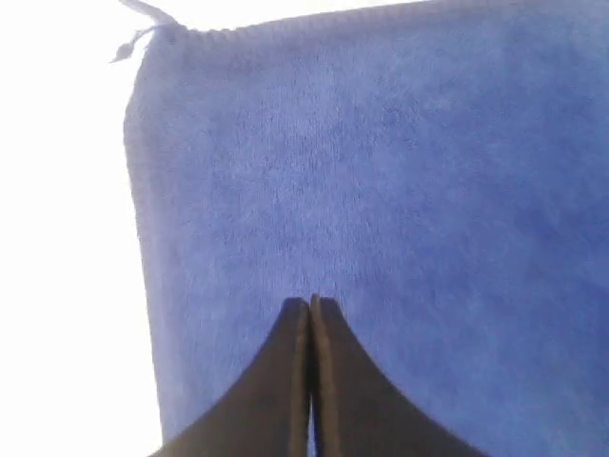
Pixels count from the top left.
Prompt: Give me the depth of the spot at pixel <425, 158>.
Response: 20.3cm

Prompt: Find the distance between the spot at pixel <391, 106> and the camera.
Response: 20.6cm

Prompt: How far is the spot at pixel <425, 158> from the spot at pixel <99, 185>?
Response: 14.3cm

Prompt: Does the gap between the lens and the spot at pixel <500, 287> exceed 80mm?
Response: Yes

